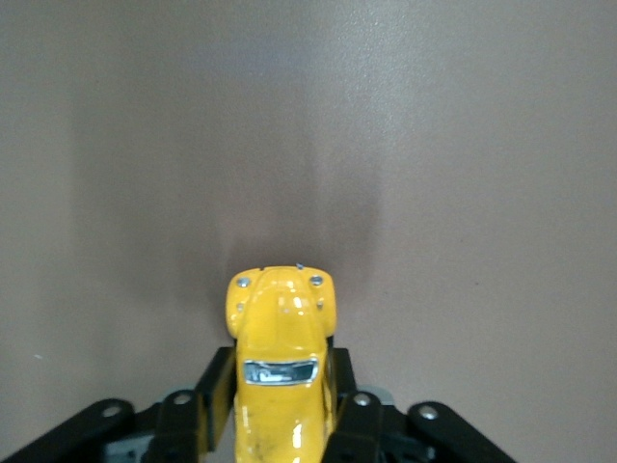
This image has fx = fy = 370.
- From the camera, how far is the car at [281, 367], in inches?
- 5.5 inches
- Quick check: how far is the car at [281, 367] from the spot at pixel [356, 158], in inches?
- 3.8 inches
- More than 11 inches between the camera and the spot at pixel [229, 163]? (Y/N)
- N
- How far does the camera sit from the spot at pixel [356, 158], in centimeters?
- 17.4 centimeters
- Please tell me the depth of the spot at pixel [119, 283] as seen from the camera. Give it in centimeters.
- 17.5 centimeters
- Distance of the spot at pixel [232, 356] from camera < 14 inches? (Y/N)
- Y
